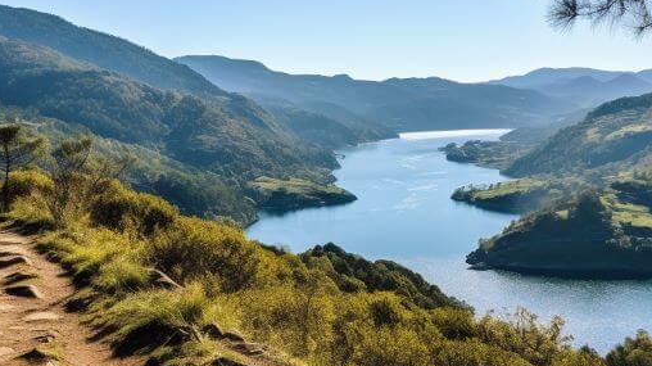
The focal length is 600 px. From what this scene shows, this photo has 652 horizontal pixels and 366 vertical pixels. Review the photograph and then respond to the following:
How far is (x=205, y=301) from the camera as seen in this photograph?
7.62 meters

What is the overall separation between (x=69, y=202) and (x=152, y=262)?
24.6 ft

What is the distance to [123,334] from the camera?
6859mm

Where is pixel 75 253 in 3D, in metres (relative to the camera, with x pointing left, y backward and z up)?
(4.69, -11.13, -1.35)

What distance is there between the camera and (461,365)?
8292 millimetres

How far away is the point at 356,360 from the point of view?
26.2 ft

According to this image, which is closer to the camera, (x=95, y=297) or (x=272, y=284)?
(x=95, y=297)

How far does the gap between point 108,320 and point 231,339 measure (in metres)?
1.75

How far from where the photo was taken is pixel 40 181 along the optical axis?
881 inches

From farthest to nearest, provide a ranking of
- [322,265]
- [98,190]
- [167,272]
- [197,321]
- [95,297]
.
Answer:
[322,265]
[98,190]
[167,272]
[95,297]
[197,321]

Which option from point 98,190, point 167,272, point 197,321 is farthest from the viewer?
point 98,190

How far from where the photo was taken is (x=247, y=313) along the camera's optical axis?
882 centimetres

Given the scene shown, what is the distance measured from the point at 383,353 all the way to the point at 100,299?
13.1ft

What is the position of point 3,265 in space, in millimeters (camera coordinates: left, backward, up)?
(5848, -10768, -1516)

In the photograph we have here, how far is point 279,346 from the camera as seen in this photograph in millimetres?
7382

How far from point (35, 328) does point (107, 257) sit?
318 cm

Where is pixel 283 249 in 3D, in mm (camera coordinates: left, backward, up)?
(2064, -28516, -3268)

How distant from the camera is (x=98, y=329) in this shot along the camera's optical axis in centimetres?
732

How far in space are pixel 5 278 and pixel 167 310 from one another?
4.32m

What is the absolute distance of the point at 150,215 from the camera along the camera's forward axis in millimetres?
16481

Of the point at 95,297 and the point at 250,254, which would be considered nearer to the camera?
the point at 95,297

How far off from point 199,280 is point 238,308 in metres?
2.09

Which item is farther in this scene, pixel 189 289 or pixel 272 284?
pixel 272 284
